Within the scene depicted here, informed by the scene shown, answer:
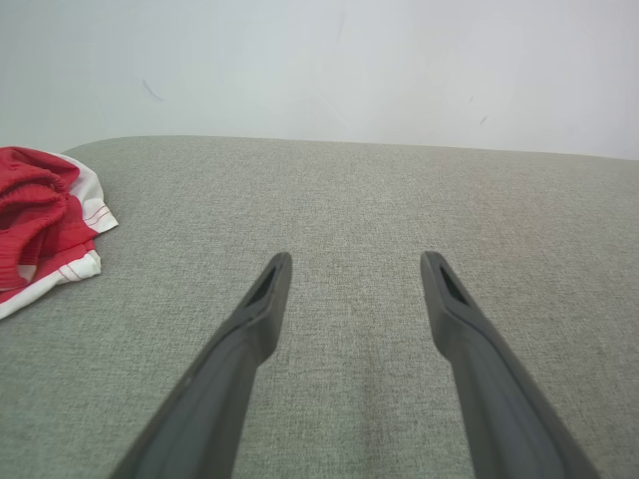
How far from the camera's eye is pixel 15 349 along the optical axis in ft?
0.577

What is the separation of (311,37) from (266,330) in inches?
21.17

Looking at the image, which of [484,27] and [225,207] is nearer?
[225,207]

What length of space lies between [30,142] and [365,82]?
24.02 inches

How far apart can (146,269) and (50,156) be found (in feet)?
0.456

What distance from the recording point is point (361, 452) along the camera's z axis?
0.139m

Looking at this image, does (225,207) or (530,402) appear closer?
(530,402)

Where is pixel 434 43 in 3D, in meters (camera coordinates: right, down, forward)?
(0.182, -0.315, 0.494)

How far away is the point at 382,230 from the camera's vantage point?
0.241 meters

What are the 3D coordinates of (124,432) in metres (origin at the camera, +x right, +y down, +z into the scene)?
(-0.085, 0.084, 0.148)

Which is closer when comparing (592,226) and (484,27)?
(592,226)

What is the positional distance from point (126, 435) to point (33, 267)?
0.129 metres

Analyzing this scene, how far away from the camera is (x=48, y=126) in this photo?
59.1 centimetres

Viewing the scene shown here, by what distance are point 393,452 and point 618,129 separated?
0.743 metres

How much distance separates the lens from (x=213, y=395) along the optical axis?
6.4cm

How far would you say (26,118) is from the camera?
1.910ft

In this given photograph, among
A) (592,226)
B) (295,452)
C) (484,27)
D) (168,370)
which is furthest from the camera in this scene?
(484,27)

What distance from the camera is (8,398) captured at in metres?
0.158

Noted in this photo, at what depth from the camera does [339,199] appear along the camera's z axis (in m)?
0.276

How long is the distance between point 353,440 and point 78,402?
12.7 centimetres

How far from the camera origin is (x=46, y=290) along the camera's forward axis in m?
0.195

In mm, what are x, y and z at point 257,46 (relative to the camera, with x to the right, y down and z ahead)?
(-99, -305, 510)

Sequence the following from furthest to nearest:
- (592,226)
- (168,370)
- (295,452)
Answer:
1. (592,226)
2. (168,370)
3. (295,452)
